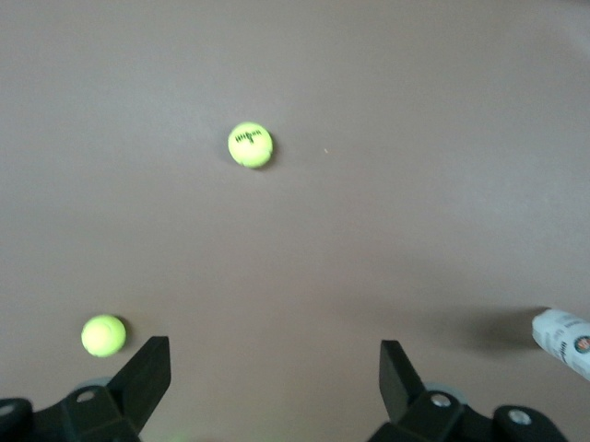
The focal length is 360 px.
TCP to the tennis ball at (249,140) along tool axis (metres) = 0.40
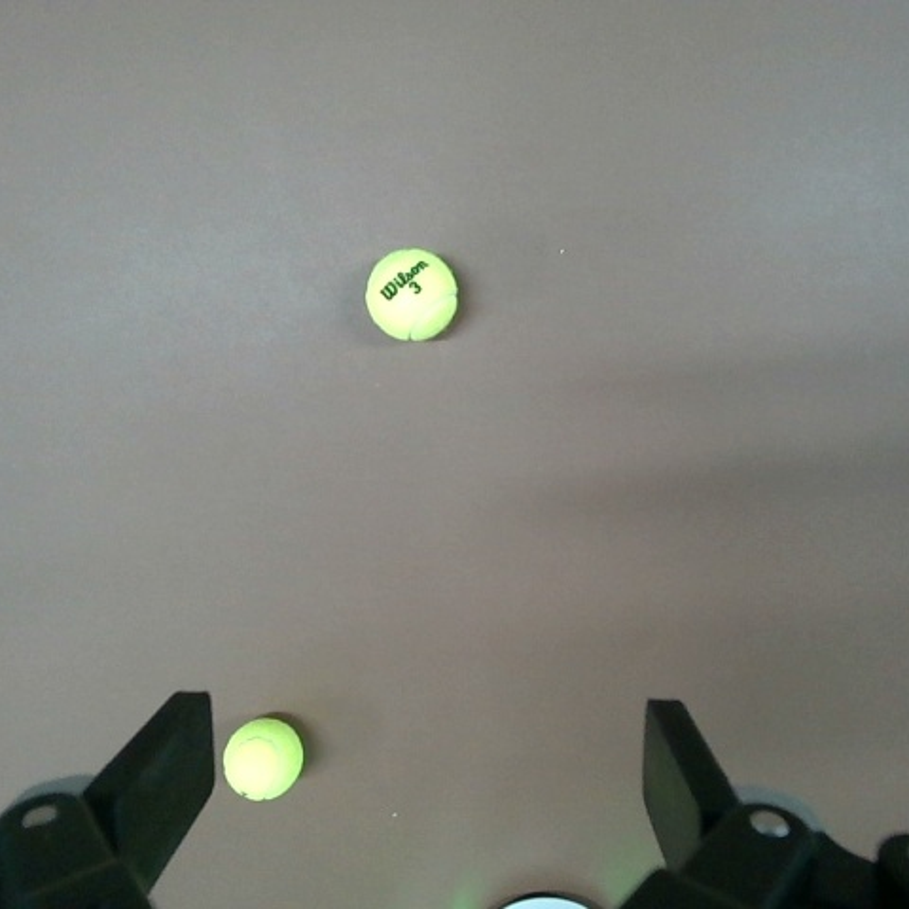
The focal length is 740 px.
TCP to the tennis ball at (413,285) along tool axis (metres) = 0.38
